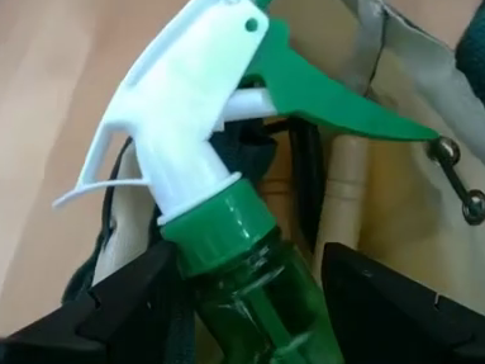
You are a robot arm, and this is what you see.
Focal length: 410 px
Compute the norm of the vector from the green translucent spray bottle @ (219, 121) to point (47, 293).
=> 16.3 cm
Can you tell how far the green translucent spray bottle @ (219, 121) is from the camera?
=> 12.1 cm
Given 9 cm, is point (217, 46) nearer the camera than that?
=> No
